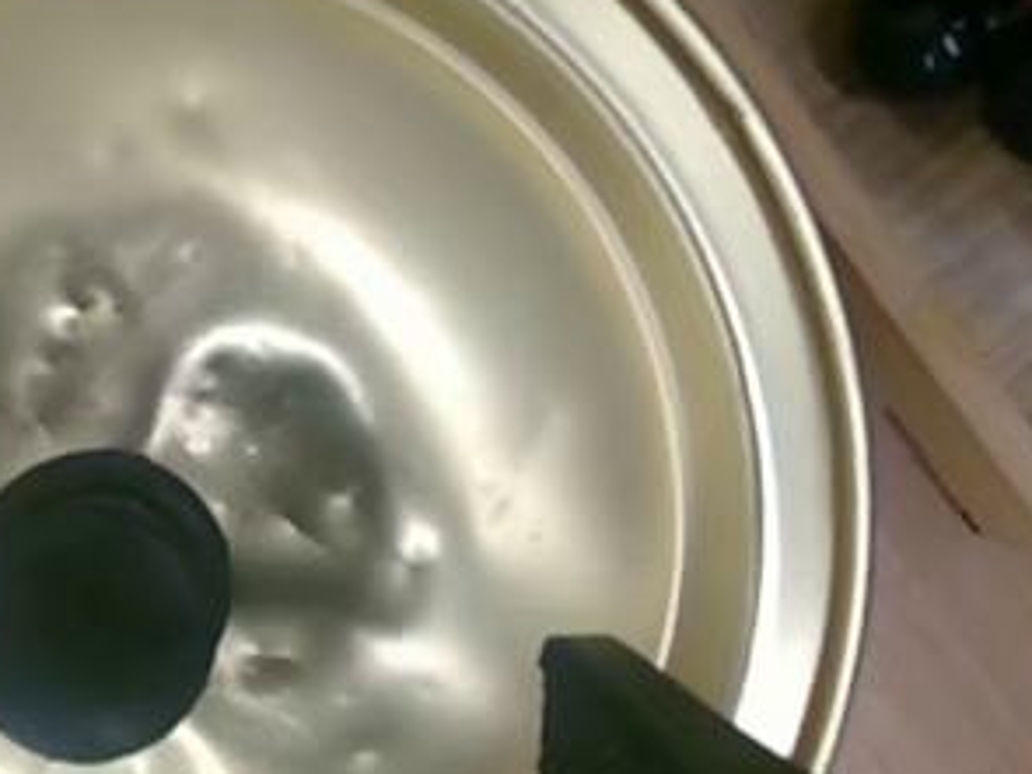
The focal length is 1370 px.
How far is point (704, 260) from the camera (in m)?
0.15
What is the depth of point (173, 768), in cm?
14.7
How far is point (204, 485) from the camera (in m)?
0.14
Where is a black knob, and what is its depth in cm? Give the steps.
Position in the image: (92, 576)
Endpoints: (94, 453), (94, 761)
Size in pixels = 761 − 453 = 308 px
Actual size ≈ 3.0 cm
Distance from the camera = focal length × actual size ÷ size in pixels = 1370 × 3.0 ÷ 308 = 13.3 cm
